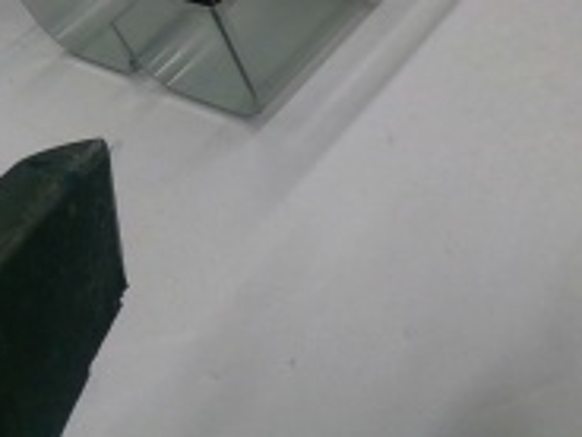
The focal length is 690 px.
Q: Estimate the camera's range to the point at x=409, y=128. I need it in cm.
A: The depth is 19.2 centimetres.
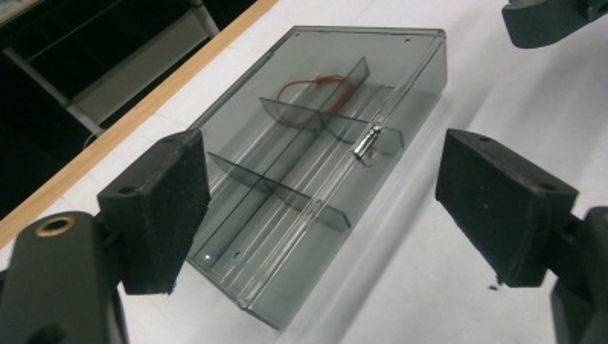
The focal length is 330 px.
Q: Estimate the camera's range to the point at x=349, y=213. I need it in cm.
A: The depth is 17.2 centimetres.
